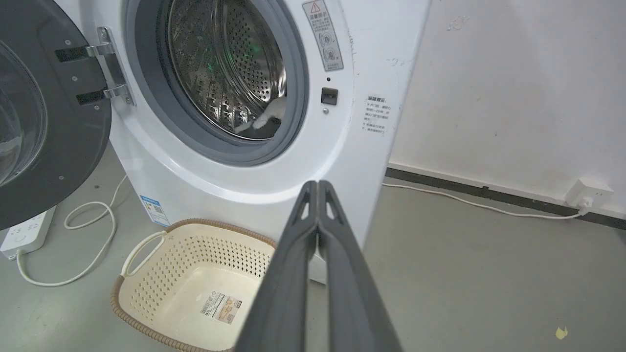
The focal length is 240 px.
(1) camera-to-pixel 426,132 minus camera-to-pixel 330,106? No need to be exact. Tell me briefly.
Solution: Approximately 50 centimeters.
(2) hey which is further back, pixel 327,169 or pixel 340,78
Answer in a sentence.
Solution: Pixel 327,169, it's more distant.
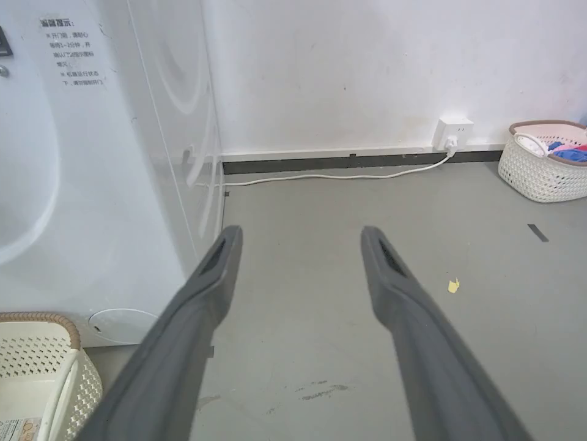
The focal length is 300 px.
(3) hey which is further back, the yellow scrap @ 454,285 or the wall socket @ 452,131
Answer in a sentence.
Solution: The wall socket, it's more distant.
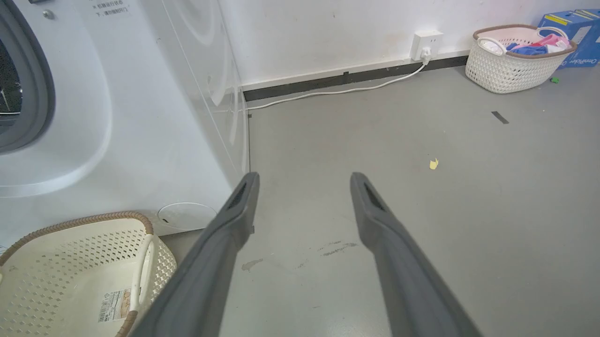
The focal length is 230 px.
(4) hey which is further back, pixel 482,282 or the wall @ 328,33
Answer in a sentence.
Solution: The wall @ 328,33, it's more distant.
